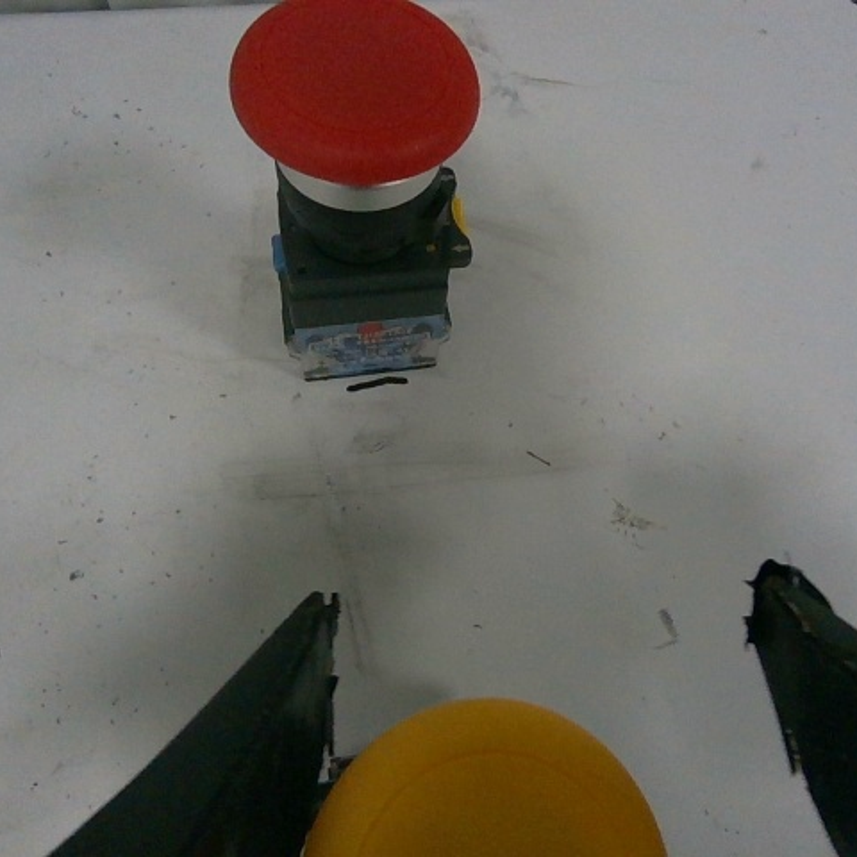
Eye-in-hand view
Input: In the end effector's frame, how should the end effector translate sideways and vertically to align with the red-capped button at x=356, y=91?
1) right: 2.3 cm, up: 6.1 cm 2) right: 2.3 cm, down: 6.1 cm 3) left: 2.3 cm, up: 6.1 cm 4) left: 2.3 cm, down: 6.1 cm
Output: 3) left: 2.3 cm, up: 6.1 cm
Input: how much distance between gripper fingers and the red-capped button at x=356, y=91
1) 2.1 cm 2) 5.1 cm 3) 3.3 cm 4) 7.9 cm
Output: 4) 7.9 cm
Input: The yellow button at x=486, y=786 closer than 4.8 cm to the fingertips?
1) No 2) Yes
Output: 2) Yes
